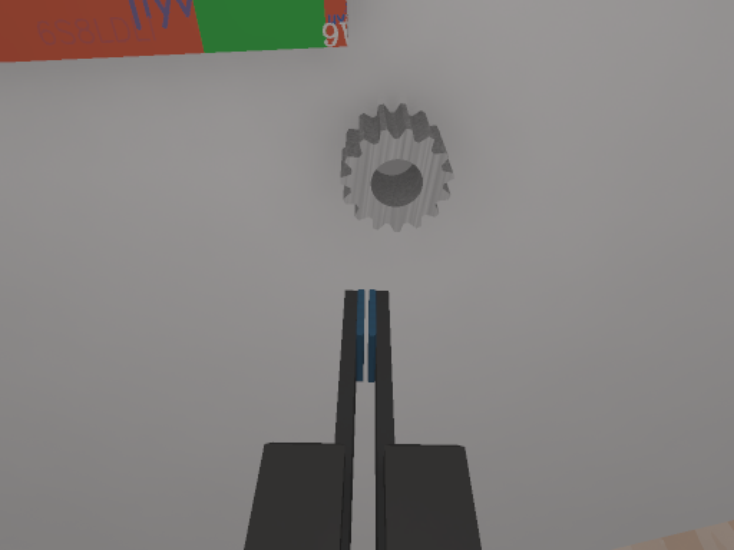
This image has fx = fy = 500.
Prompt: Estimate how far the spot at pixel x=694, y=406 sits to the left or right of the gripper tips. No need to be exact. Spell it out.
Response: Sixteen centimetres to the right.

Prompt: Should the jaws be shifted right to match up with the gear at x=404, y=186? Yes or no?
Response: Yes.

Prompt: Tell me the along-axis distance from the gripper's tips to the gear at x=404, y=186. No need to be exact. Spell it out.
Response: Five centimetres.

